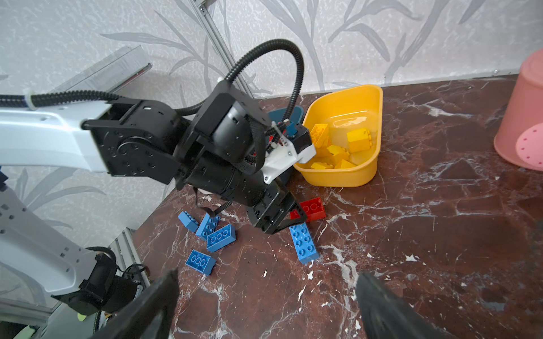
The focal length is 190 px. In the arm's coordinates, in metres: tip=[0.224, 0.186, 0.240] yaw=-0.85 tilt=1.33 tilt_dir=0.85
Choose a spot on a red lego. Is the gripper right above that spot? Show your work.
Red lego: pixel (314, 208)
Going straight down, the gripper lands: below the picture
Offset right in the picture ≈ -0.003 m
Offset up in the picture ≈ 0.186 m
Picture right, in the arm's axes = (cos(yaw), sin(yaw)) = (cos(-0.85), sin(-0.85)) = (0.660, -0.751)
Picture up, in the arm's axes = (-sin(yaw), cos(yaw)) = (0.751, 0.660)
Move = offset right × picture right + offset up × picture up = -0.003 × (0.660, -0.751) + 0.186 × (0.751, 0.660) = (0.138, 0.125) m
Goal = tip + move = (0.224, 0.186) + (0.138, 0.125) = (0.362, 0.311) m
Length of the move = √(0.138² + 0.125²) = 0.186 m
Lined up (within 0.02 m)? 0.186 ≥ 0.02, so no
